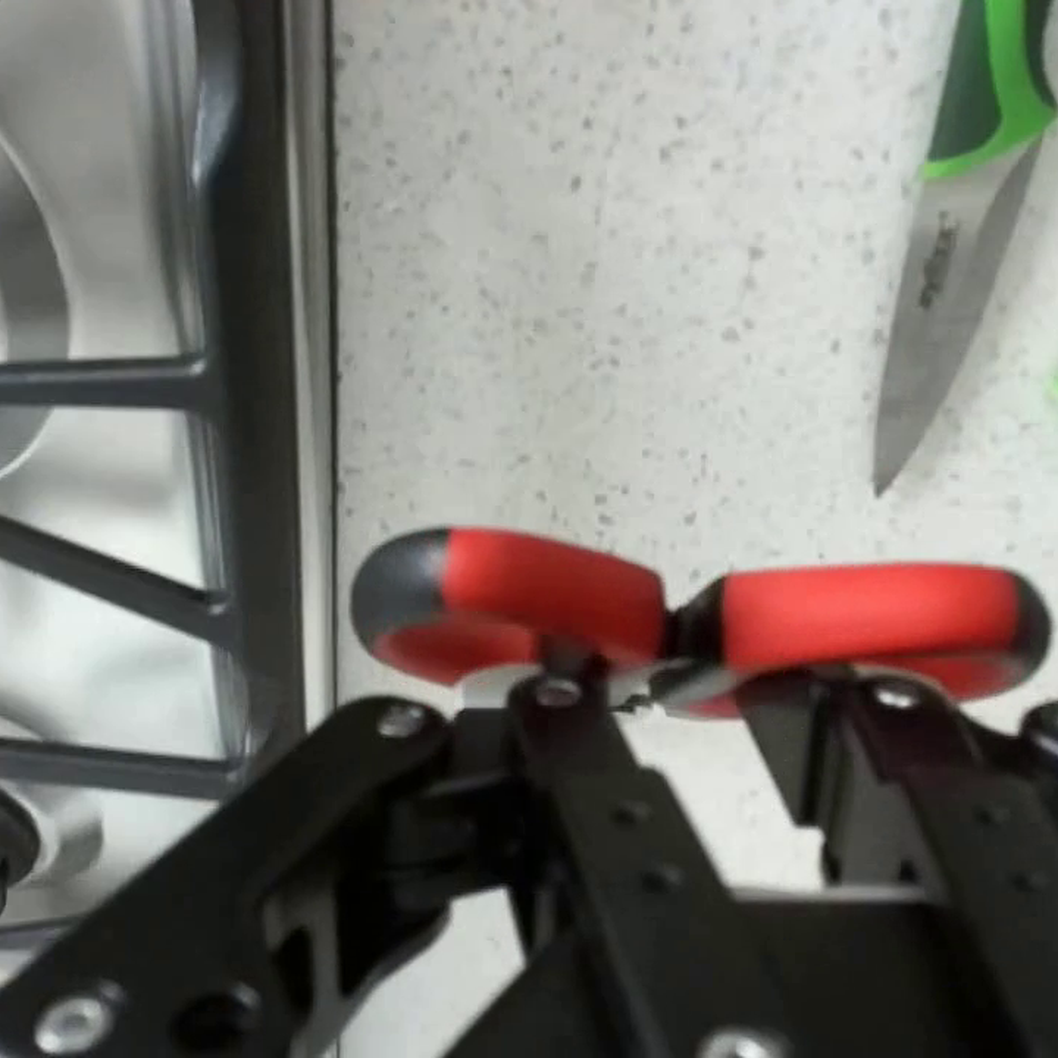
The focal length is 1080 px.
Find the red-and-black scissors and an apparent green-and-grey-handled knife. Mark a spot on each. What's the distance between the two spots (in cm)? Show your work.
Red-and-black scissors: pixel (470, 597), depth ≈ 13.9 cm
Apparent green-and-grey-handled knife: pixel (999, 100), depth ≈ 21.3 cm
Offset across the image ≈ 14.1 cm
Depth offset = 21.3 − 13.9 = 7.4 cm
Distance = √(offset across the image² + depth offset²) = √(14.1² + 7.4²) = 15.9 cm
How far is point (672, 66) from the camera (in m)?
0.223
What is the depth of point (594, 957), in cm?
8.4
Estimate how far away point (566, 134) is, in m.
0.233
